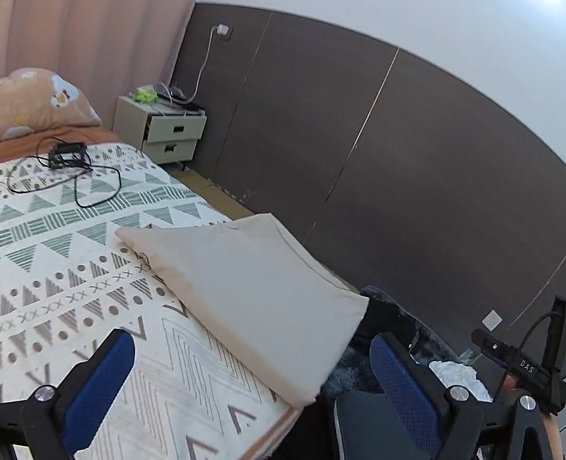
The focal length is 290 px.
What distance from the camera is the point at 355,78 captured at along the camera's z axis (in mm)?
1135

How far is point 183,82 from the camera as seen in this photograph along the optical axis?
155.5 centimetres

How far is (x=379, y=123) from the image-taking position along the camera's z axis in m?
1.146

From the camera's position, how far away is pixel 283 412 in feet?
1.133

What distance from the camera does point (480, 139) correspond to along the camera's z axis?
95.4 centimetres

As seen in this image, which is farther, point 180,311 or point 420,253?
point 420,253

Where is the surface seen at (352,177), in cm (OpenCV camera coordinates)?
(31.7, -23.6, 126.0)

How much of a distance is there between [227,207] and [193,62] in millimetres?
949

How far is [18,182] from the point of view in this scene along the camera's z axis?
0.461 metres

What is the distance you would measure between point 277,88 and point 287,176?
45.2 centimetres

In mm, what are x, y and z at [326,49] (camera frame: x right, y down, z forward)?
(228, -847, 1149)

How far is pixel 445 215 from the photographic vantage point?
43.44 inches

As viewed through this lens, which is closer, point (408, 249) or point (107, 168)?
point (107, 168)

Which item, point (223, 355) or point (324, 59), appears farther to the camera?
point (324, 59)

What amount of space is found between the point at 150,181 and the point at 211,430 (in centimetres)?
59.9

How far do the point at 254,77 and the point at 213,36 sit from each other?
0.426 m

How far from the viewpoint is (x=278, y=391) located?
350 millimetres
